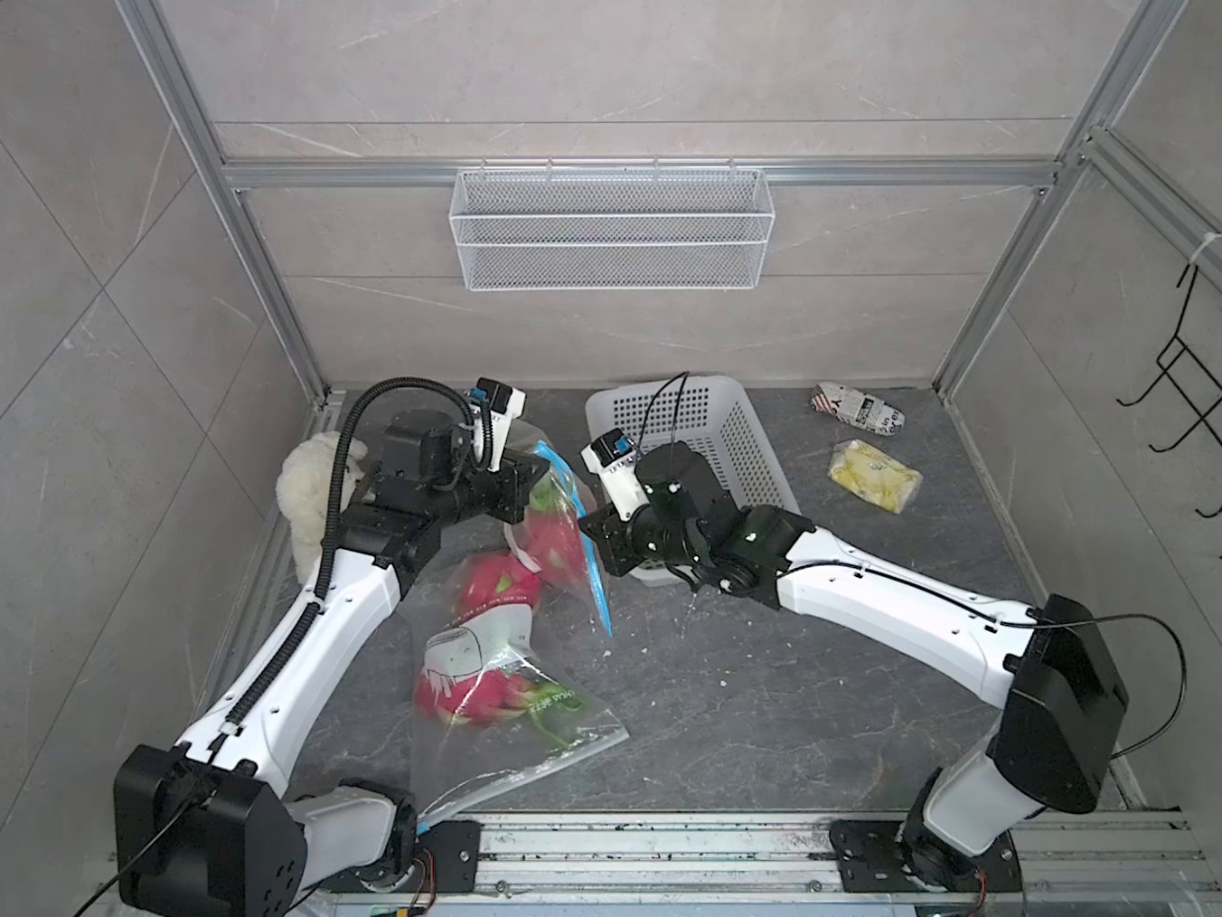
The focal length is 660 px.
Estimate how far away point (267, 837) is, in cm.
40.7
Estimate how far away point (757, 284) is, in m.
0.957
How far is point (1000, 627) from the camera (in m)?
0.463
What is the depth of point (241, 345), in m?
1.050
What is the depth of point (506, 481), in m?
0.685
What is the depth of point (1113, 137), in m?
0.862
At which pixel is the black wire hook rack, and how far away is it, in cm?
(1181, 361), 77.1 cm
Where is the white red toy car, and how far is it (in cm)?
(858, 409), 115.1 cm
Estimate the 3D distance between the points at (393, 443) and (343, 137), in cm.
55.9
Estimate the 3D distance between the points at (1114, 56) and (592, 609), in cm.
95.0
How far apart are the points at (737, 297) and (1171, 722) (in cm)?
80.0
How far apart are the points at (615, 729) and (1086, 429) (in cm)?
78.1
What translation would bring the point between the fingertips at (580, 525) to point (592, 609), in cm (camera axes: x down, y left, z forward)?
10.2, -1.4, 0.6
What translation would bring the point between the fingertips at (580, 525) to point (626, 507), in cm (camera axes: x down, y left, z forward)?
-3.2, -5.1, -9.8
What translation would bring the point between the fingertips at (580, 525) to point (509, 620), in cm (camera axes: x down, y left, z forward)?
11.9, 8.8, 1.9
